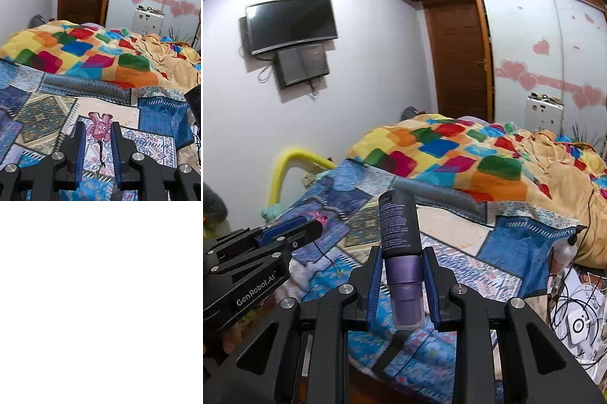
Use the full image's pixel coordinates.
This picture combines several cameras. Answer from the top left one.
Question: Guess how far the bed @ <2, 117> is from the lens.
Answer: Looks like 41.6 cm.

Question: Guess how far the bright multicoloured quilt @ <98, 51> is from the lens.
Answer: Looks like 78.5 cm.

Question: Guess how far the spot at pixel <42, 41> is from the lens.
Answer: Looks like 73.1 cm.

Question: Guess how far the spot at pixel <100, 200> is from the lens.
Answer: Looks like 30.2 cm.

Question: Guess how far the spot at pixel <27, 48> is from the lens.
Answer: Looks like 68.7 cm.

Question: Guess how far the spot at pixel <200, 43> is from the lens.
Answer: Looks like 173.0 cm.

